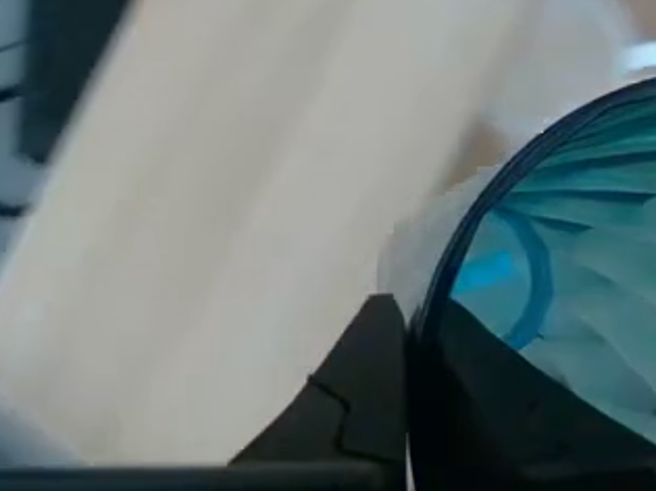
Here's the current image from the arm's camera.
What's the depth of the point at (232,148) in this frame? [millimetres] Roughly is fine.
327 millimetres
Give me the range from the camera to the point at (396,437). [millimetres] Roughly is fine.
65 millimetres
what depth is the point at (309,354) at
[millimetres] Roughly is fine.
303 millimetres
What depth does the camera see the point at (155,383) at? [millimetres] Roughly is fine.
325 millimetres
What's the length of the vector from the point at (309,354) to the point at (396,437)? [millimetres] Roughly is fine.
240 millimetres
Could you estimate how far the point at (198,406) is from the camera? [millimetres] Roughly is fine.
316 millimetres
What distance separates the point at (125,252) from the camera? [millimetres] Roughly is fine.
338 millimetres
